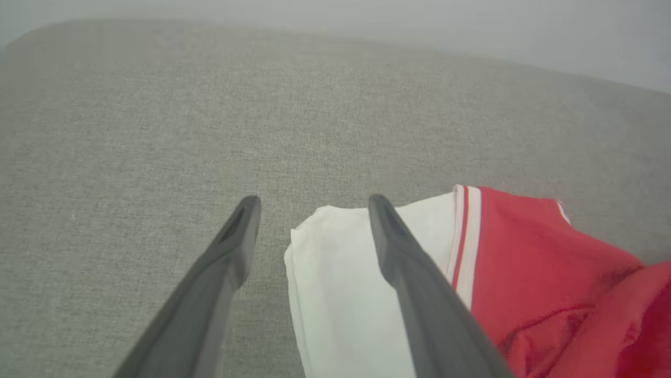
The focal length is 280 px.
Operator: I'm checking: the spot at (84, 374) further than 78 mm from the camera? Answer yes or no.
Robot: Yes.
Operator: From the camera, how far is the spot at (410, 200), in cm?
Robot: 21.1 cm.
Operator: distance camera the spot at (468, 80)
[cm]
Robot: 30.6 cm.
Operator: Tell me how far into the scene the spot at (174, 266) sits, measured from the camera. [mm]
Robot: 165 mm.
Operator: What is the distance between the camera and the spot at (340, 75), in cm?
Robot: 28.0 cm.
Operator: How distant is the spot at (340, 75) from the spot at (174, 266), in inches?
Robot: 8.9 in.
